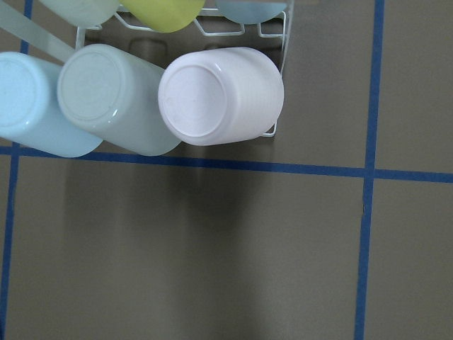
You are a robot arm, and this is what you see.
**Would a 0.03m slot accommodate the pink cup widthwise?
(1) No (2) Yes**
1

